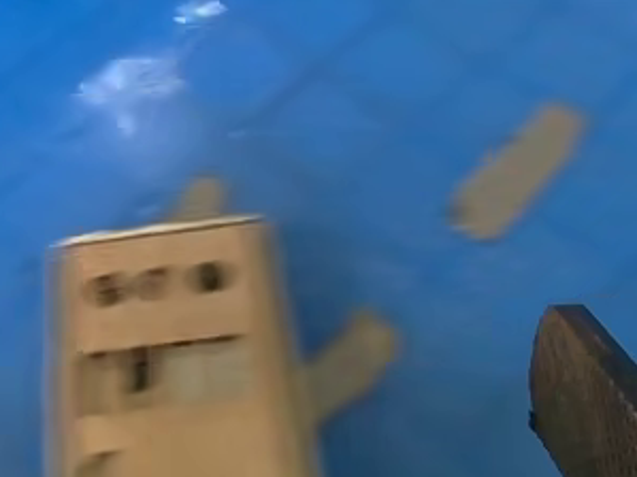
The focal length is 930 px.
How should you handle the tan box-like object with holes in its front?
Grip its sides gently
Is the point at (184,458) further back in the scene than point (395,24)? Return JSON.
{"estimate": false}
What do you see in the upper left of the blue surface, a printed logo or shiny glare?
Shiny white glare
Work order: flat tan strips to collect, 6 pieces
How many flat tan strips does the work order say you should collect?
The work order says to collect 6 pieces.
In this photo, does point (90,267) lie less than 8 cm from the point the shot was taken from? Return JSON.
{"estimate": false}
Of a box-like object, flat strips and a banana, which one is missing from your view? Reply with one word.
Banana
